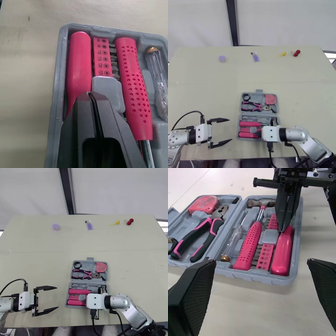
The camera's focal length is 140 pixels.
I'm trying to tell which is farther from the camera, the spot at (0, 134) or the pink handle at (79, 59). The pink handle at (79, 59)
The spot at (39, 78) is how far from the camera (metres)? 0.127 m
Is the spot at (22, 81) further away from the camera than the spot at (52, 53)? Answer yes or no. No
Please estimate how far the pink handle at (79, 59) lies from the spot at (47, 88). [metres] 0.039 m
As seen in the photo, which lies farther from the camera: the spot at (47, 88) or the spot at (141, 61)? The spot at (141, 61)
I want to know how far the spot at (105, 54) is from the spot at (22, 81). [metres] 0.082 m
